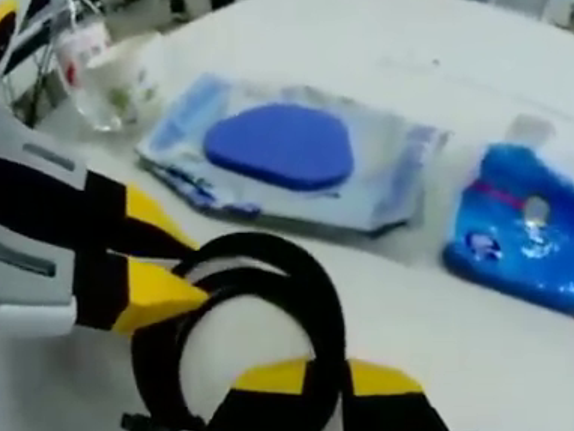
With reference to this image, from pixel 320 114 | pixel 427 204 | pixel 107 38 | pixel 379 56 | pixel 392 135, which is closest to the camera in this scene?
pixel 427 204

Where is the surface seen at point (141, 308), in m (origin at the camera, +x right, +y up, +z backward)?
(-0.054, -0.033, -0.105)

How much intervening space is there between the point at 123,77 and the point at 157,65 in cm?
3.3

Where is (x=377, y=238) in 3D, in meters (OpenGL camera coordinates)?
(0.049, -0.012, -0.166)

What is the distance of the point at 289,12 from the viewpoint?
509mm

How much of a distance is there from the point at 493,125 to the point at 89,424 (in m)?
0.350

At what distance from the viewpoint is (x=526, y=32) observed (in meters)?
0.416

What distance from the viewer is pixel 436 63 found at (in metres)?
0.303

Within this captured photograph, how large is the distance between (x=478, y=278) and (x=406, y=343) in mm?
51

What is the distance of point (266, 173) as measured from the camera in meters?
0.195

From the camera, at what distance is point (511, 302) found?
0.127m

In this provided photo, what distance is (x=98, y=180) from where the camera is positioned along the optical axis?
12.9 centimetres

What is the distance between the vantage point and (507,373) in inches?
4.18

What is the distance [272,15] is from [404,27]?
0.244m

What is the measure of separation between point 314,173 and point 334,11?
463mm

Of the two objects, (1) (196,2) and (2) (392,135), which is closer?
(2) (392,135)

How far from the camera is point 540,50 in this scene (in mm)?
352

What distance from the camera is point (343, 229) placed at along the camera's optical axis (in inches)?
6.31

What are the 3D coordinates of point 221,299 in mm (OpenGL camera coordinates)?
(-33, -42, -155)

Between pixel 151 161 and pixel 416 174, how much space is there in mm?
186

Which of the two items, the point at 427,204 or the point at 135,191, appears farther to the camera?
the point at 427,204

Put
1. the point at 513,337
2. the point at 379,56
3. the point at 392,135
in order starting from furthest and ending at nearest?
the point at 379,56, the point at 392,135, the point at 513,337

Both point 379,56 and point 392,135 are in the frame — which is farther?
point 379,56
